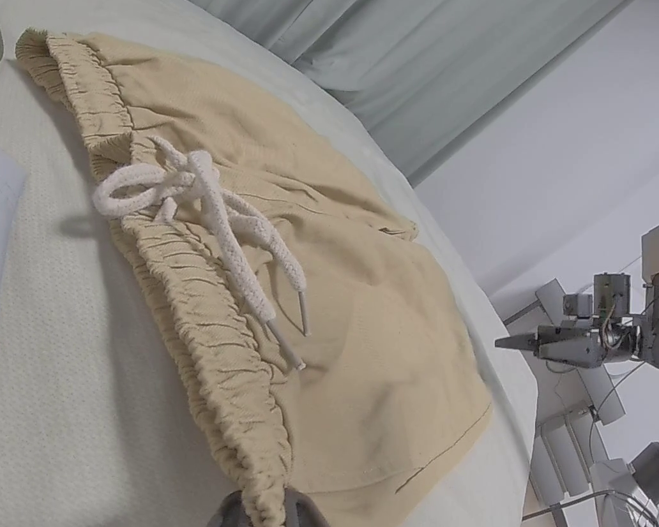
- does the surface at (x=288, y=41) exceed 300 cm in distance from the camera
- No.
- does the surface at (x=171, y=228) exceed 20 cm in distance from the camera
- No.
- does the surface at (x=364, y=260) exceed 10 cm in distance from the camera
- Yes.
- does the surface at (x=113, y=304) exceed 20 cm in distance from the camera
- No.
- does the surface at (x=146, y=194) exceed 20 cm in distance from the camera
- No.
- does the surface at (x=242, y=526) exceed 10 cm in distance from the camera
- No.
